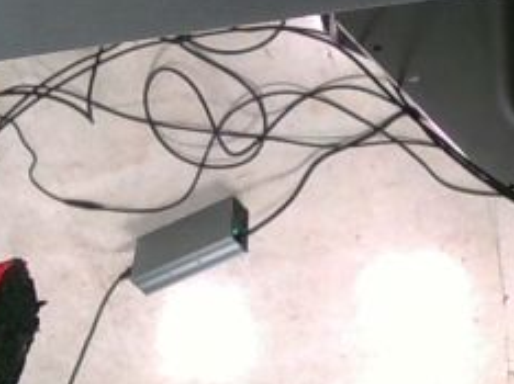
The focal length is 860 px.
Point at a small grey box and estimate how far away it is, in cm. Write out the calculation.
Location: (190, 249)
Edges: (128, 273), (248, 218)
Apparent size = sqrt((248 - 128)^2 + (273 - 218)^2) = 132 px
True size ≈ 22.1 cm
Distance from the camera = focal length * true size / apparent size = 860 * 22.1 / 132 = 144.0 cm
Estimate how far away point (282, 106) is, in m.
1.325
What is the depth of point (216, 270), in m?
1.532
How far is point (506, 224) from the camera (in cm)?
151.1
